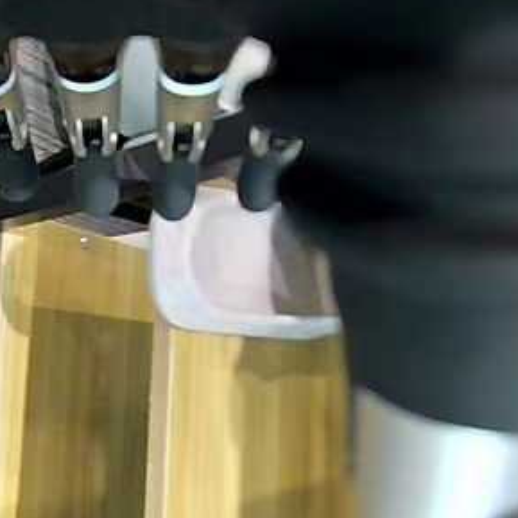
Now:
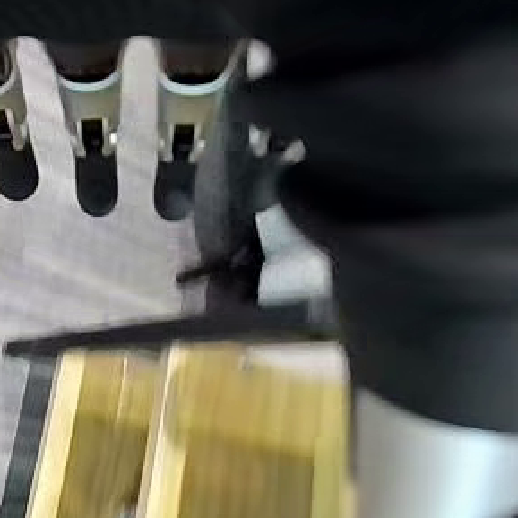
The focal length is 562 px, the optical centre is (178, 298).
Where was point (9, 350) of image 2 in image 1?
out of view
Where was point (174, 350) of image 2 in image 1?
[7, 230]
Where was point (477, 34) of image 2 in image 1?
on the gripper
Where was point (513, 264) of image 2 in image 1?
on the gripper
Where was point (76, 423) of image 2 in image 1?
out of view
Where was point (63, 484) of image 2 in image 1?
out of view
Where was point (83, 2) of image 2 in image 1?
on the gripper
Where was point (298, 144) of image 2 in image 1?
on the gripper
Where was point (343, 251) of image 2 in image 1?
on the gripper
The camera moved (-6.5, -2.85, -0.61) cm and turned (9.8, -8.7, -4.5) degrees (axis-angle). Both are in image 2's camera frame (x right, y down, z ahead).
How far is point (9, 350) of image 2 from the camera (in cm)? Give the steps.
In image 1: out of view, so can't triangulate
Depth by eye ≈ 69.4 cm
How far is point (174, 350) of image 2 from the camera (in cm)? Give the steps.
In image 1: (7, 230)
Lens distortion: small
Corrected for the turn = (7, 230) rotated by (-9.8, 8.7, 4.5) degrees = (100, 318)
Parallax in x = 100 - 174 = -74 px
Pixels from centre = 100 - 178 = -78 px
Depth = (focal length * move right - pixels from centre * move ahead) / parallax = (562 * (-6.5) - (-78) * (-0.61)) / (-74) = (-3653 - 47.58) / (-74) = -3700.58 / (-74) = 50.0 cm
